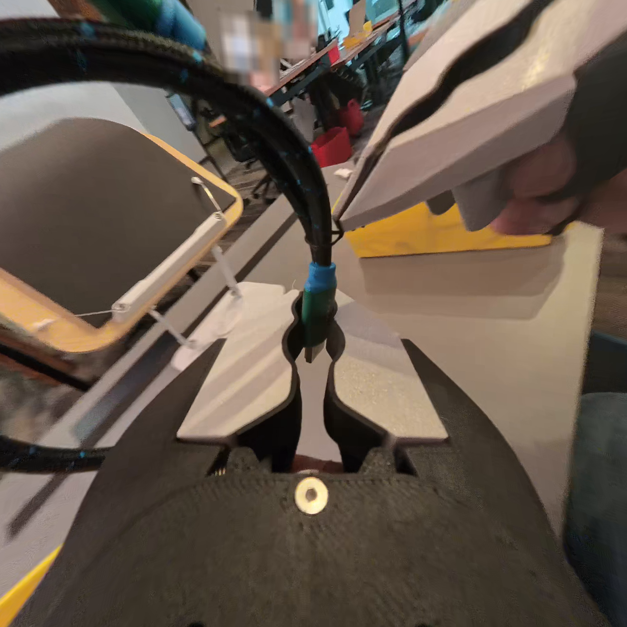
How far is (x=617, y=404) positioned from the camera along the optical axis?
10.04 inches

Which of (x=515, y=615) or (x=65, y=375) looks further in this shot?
(x=65, y=375)

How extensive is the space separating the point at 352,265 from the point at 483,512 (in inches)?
17.71

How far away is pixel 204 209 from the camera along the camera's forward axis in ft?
1.395

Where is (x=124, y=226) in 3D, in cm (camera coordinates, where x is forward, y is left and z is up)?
(38.0, 27.3, 12.5)

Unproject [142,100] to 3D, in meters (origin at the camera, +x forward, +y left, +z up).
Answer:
(4.275, 2.778, 3.468)

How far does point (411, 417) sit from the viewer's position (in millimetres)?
67

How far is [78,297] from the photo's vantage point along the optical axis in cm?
33.1

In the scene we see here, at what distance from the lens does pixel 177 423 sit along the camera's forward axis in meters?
0.066

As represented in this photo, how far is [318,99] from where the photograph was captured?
2.849 meters

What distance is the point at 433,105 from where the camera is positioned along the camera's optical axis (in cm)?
8.7

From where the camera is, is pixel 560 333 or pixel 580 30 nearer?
pixel 580 30

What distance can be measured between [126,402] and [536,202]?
633 millimetres

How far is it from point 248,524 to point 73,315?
40.0 cm

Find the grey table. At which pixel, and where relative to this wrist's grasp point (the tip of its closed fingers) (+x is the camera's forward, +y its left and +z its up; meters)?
[441,339], offset (0.175, -0.154, -0.042)

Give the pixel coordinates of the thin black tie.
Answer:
[341, 232]

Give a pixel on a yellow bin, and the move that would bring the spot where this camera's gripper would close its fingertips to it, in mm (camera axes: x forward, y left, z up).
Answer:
(424, 234), offset (243, -162, 106)

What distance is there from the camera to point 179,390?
74 mm

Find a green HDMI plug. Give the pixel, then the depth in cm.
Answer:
(317, 313), 10.4 cm

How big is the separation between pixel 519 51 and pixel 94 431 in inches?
26.73

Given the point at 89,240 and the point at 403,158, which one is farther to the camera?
the point at 89,240
